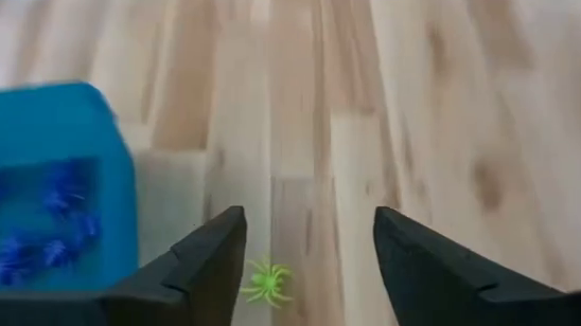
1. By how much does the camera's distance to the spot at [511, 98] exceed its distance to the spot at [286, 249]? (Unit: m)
0.058
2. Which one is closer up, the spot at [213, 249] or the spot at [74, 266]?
spot at [213, 249]
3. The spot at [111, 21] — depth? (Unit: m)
0.274
